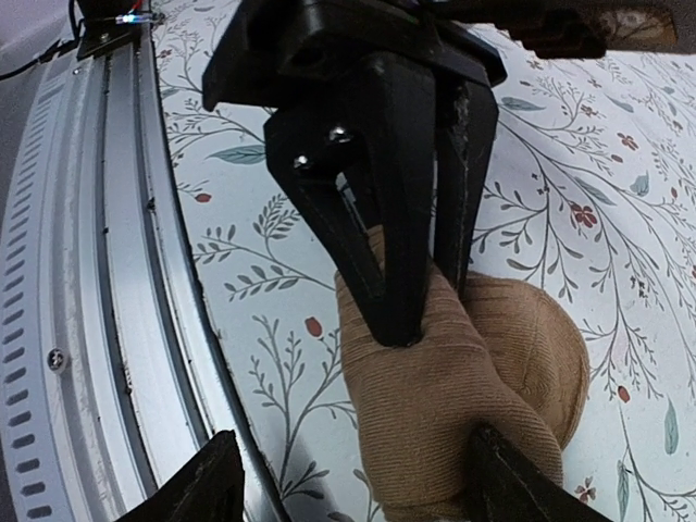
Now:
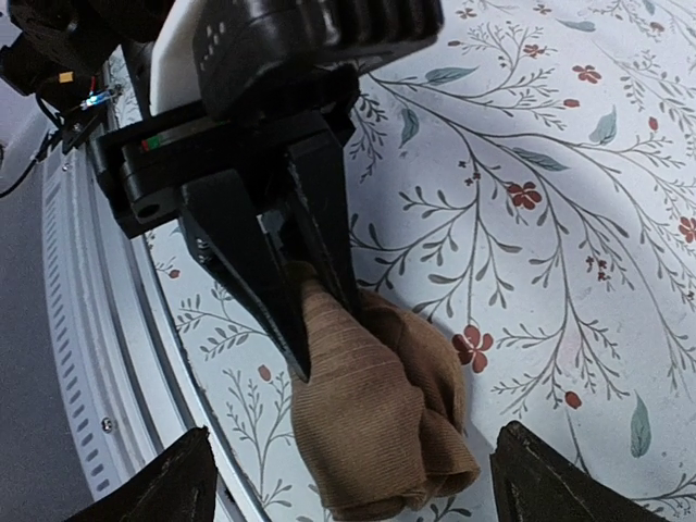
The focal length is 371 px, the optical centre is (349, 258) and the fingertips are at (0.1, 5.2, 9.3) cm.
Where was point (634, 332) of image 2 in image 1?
[665, 344]
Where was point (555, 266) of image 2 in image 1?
[608, 277]
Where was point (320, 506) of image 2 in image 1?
[368, 500]
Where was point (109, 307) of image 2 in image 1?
[95, 219]
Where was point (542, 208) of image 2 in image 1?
[597, 229]
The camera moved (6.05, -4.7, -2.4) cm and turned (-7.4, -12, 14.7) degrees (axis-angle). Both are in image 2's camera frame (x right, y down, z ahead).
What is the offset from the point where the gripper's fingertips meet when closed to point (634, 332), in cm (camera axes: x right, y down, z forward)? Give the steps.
Same point in image 1: (665, 344)
Lens distortion: too large to triangulate
Depth by eye ≈ 12.1 cm
Right of the camera ≈ 11.9 cm
Down from the camera ≈ 3.1 cm
Offset = (right, down, depth) - fingertips = (11.9, 3.1, 12.1) - (0.1, 5.2, 9.3) = (11.8, -2.1, 2.8) cm
Between the fingers? no
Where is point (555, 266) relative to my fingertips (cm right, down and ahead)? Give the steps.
Same point in image 1: (608, 277)
Lens distortion: too large to triangulate
Depth by eye ≈ 14.1 cm
Right of the camera ≈ 8.7 cm
Down from the camera ≈ 0.3 cm
Offset = (right, down, depth) - fingertips = (8.7, 0.3, 14.1) - (0.1, 5.2, 9.3) = (8.6, -4.9, 4.8) cm
Between the fingers? no
